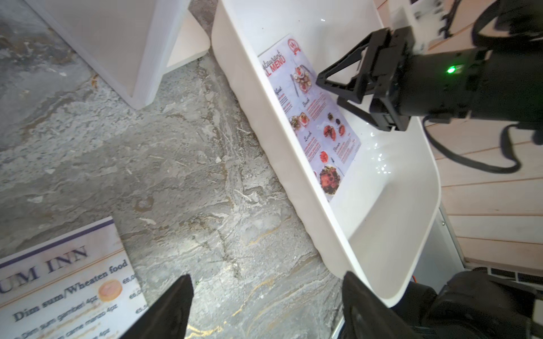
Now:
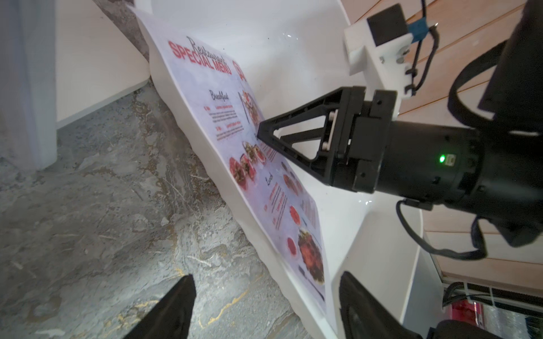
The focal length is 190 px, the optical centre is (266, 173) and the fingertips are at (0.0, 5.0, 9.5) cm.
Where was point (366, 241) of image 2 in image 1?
[383, 209]
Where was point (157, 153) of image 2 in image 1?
[213, 108]
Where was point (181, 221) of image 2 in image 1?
[230, 162]
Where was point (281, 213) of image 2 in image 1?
[312, 158]
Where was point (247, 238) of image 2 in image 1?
[280, 182]
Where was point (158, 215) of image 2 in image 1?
[213, 154]
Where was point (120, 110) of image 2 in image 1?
[189, 72]
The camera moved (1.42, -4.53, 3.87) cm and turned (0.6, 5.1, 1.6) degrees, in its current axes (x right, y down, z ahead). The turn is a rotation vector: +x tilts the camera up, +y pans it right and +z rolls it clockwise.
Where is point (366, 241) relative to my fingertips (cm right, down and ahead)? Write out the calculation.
In image 1: (383, 209)
Lens distortion: small
Without the rotation = (383, 209) rotated by (-0.6, -5.1, -1.6) degrees = (362, 206)
Parallax in y = 206 - 241 = -35 px
Pixels from centre = 206 - 173 = 33 px
Depth = (focal length * move down - pixels from centre * move ahead) / parallax = (190 * (-4.53) - 33 * 3.87) / (-35) = (-860.7 - 127.71) / (-35) = -988.41 / (-35) = 28.2 cm
Right of the camera ≈ 14.7 cm
Down from the camera ≈ 9.5 cm
Offset = (right, down, depth) - fingertips = (14.7, 9.5, 28.2) - (0.0, 5.0, 9.5) = (14.7, 4.5, 18.7) cm
Between the fingers? no
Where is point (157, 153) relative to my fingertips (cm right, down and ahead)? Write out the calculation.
In image 1: (213, 108)
Lens distortion: small, but non-square pixels can throw off triangulation
Depth ≈ 15.6 cm
Right of the camera ≈ -8.9 cm
Down from the camera ≈ -1.5 cm
Offset = (right, down, depth) - fingertips = (-8.9, -1.5, 15.6) - (0.0, 5.0, 9.5) = (-8.9, -6.5, 6.1) cm
Between the fingers? no
